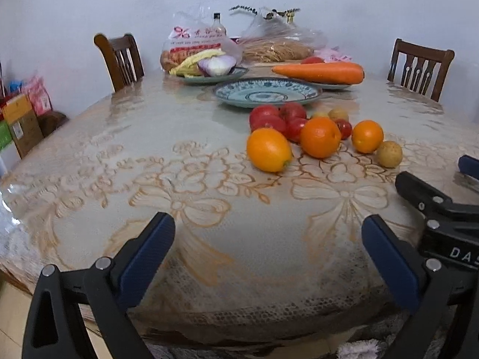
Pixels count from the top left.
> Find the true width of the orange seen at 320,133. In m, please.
About 0.034m, judging by the image.
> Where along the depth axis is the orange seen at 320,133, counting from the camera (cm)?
About 18.2cm from the camera.
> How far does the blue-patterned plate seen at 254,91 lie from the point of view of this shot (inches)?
Somewhere near 15.3in.
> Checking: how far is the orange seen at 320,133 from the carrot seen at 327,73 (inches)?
It comes to 10.9in.
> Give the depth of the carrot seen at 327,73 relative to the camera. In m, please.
Its depth is about 0.412m.
